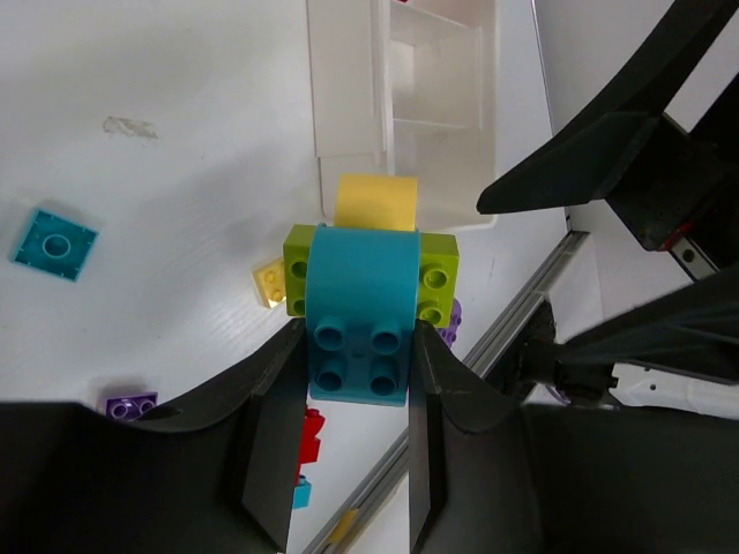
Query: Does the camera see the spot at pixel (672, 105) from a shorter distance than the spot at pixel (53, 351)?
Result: nope
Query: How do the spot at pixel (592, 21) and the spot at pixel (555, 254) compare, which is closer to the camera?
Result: the spot at pixel (592, 21)
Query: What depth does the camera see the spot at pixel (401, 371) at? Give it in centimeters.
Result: about 13.8 cm
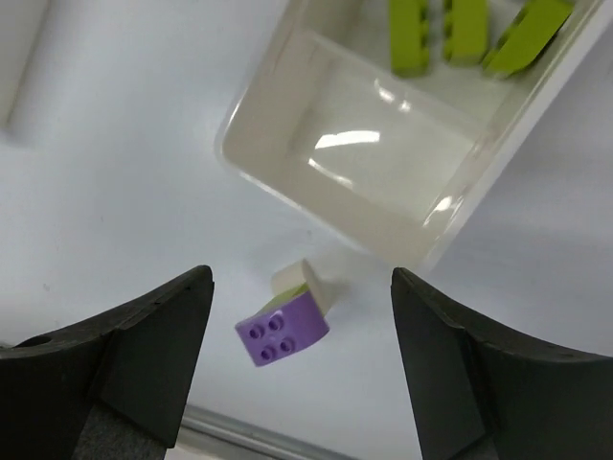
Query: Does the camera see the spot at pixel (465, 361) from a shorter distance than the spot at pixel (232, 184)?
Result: yep
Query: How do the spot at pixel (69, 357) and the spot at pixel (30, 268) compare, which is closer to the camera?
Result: the spot at pixel (69, 357)
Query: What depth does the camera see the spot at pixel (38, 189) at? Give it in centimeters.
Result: about 38.5 cm
